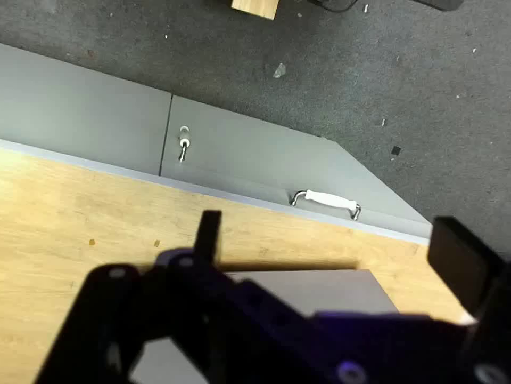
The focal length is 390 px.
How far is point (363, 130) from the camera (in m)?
1.630
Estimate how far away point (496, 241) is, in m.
1.968
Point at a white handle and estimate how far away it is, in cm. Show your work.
Location: (330, 200)
Endpoints: (292, 195), (361, 211)
Size in the image = √((361 − 292)² + (211 − 195)²) = 71 px
Real size ≈ 14.0 cm
Distance from the camera = focal length × real size / size in the image = 390 × 14.0 / 71 = 76.9 cm
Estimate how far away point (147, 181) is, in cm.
59.4
